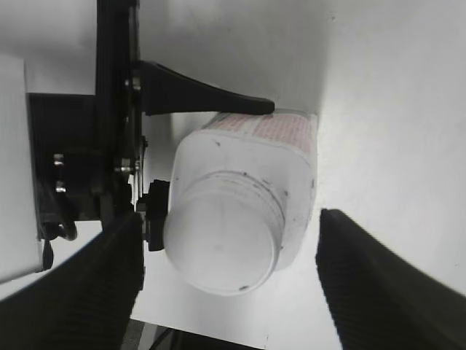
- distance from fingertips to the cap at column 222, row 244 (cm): 1.6
